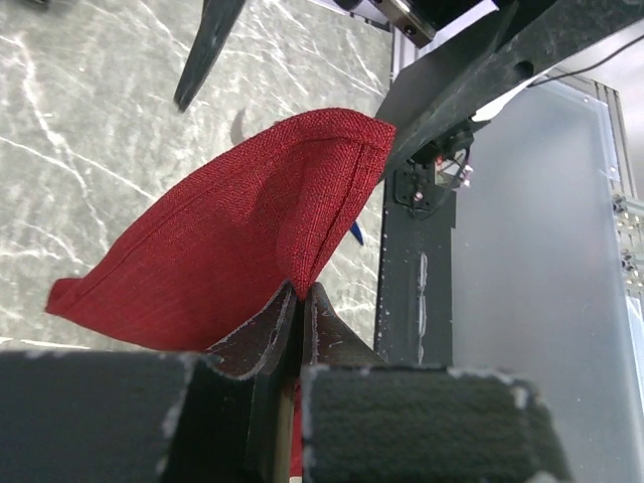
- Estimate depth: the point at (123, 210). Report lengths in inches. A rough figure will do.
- 18 inches, roughly.
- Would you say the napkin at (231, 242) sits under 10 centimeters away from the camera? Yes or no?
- no
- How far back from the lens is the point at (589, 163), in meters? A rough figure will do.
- Somewhere near 0.79 meters.
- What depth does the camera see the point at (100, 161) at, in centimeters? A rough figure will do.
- The depth is 47 centimeters.
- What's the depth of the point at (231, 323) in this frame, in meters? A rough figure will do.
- Close to 0.19 meters.
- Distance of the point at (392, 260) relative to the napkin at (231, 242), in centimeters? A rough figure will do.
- Around 43 centimeters.
